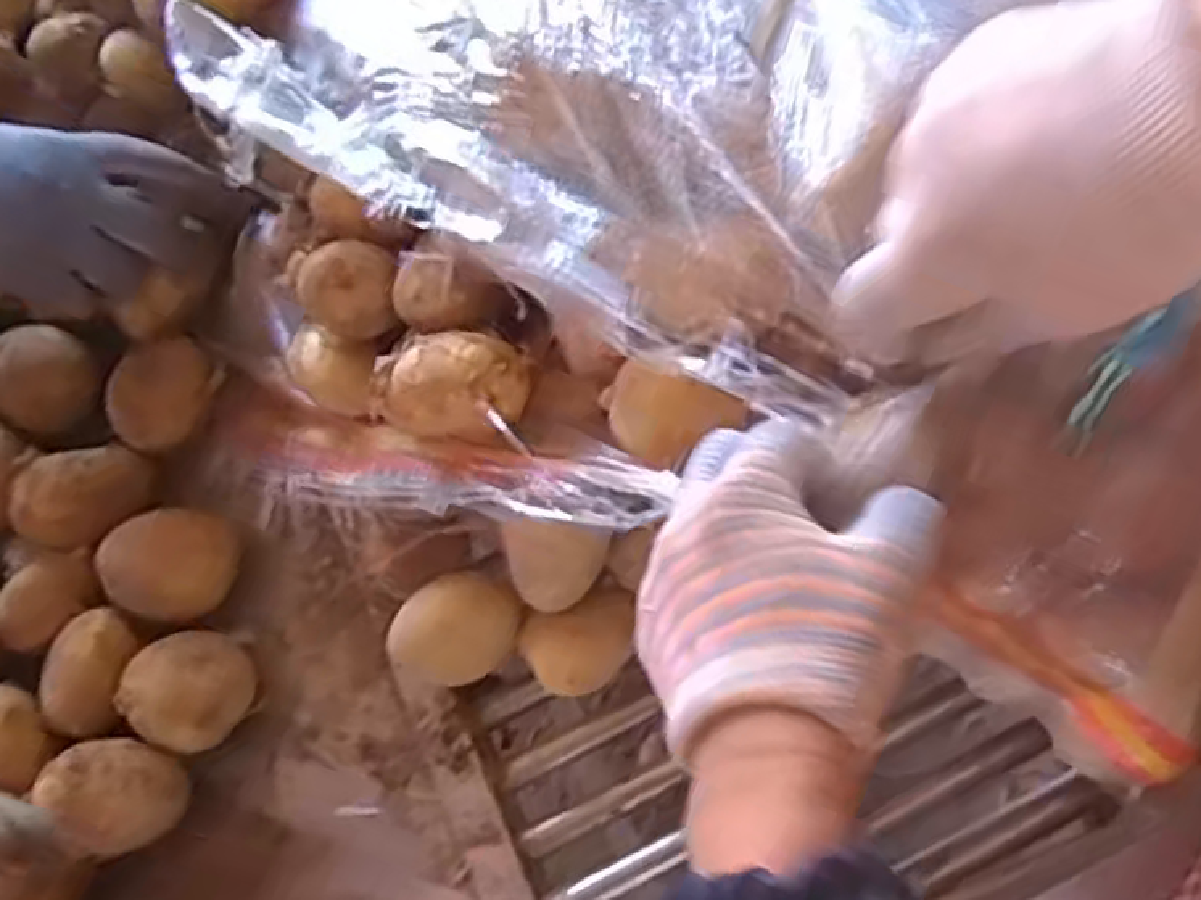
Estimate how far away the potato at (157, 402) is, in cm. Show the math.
Edge pixels: (194, 340), (125, 444)
Physical size ≈ 6.8 cm
Size in the image = √((194 - 125)² + (444 - 340)²) = 125 px
Focal length ≈ 1100 px
Depth = focal length · physical size / size in the image = 1100 · 6.8 / 125 = 59.8 cm
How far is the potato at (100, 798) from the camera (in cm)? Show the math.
Edge pixels: (29, 798), (190, 798)
Physical size ≈ 7.7 cm
Size in the image = 190 - 29 = 161 px
Depth = focal length · physical size / size in the image = 1100 · 7.7 / 161 = 52.6 cm
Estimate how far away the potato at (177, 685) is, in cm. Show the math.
Edge pixels: (115, 693), (257, 692)
Physical size ≈ 7.1 cm
Size in the image = √((257 - 115)² + (693 - 692)²) = 142 px
Depth = focal length · physical size / size in the image = 1100 · 7.1 / 142 = 55.0 cm
